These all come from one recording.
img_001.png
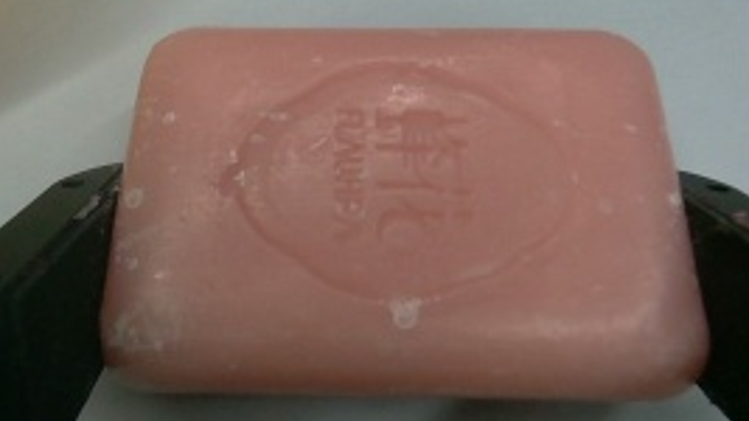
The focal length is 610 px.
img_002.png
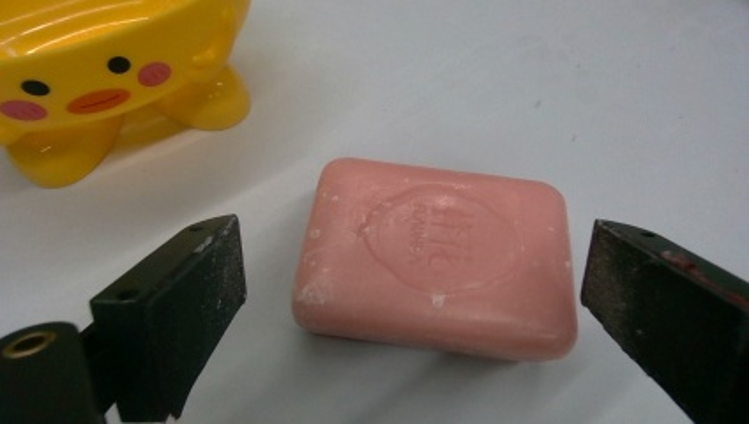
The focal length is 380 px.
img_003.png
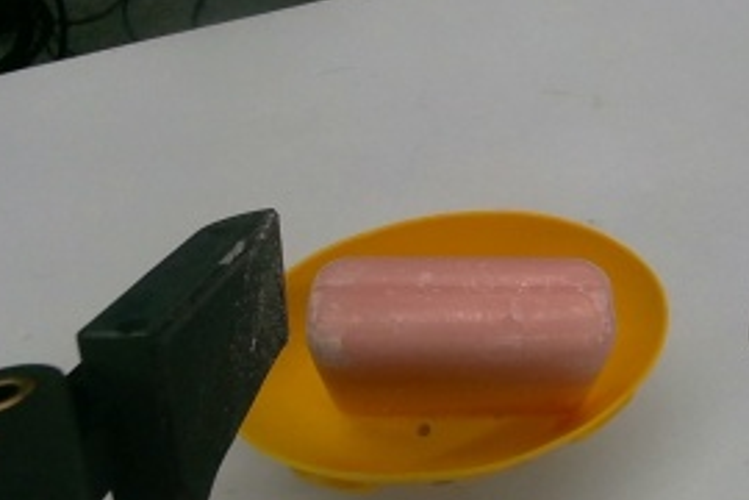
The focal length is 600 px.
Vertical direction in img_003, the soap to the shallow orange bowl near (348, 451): down.
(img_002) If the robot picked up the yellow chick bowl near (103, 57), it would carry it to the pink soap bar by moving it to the right in the frame.
